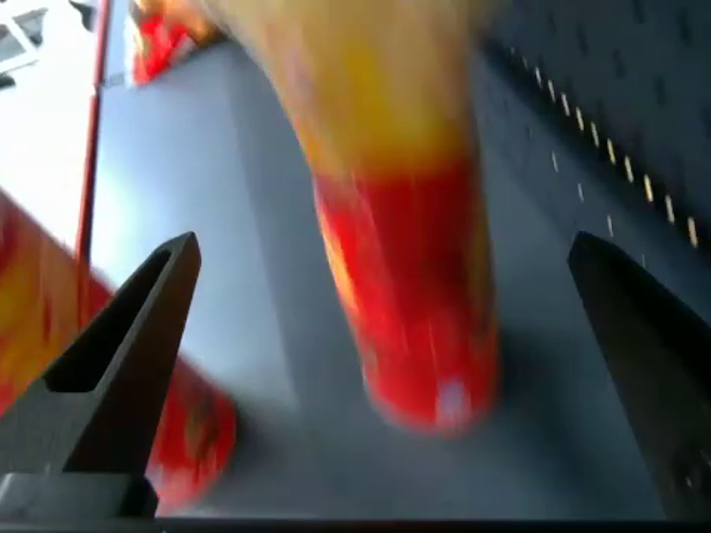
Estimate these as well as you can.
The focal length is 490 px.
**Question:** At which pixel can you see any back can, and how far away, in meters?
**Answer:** column 414, row 252, 0.14 m

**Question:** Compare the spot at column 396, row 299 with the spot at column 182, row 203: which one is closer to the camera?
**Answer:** the spot at column 396, row 299

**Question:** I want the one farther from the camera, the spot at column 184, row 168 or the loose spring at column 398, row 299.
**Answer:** I can't answer that: there isn't a loose spring in the photo.

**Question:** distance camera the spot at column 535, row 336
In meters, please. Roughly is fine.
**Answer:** 0.23 m

